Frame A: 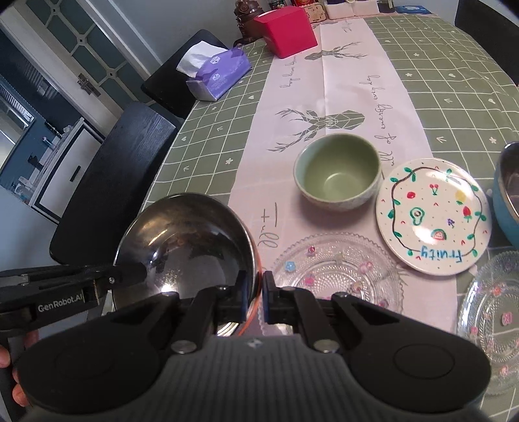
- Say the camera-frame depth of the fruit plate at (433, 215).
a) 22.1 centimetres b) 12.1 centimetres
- a
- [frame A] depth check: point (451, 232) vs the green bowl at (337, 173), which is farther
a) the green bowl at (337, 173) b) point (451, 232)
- a
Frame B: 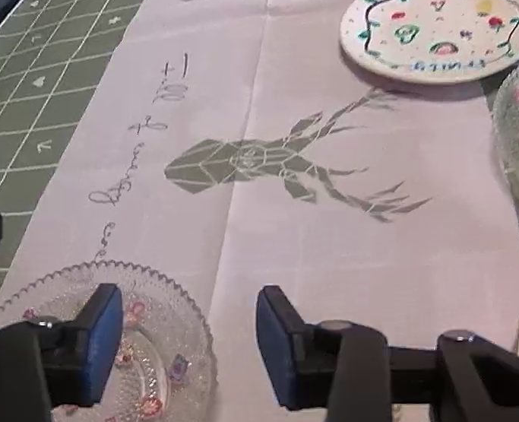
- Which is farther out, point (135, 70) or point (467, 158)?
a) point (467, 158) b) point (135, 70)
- b
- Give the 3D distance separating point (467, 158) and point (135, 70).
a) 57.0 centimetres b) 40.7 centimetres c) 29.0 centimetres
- c
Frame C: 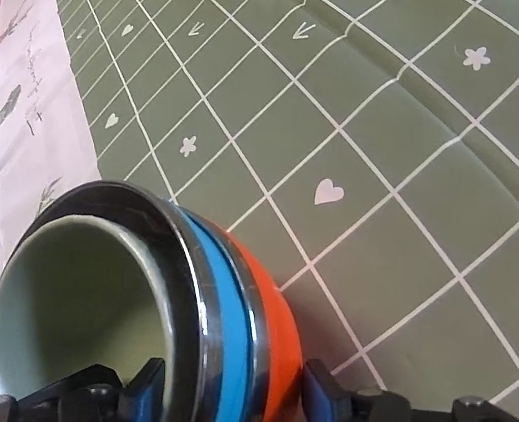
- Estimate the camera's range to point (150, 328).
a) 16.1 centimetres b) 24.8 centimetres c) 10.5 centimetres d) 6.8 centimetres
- a
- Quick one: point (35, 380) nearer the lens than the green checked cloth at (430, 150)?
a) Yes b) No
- a
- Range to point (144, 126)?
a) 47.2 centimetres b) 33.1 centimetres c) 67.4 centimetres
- b
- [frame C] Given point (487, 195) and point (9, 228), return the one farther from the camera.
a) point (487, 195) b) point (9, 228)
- b
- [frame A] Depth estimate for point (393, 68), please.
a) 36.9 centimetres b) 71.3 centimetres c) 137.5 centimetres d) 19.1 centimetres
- a
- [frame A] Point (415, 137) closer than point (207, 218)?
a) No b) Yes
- a
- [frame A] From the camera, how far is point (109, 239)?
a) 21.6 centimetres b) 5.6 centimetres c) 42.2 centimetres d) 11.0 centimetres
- c
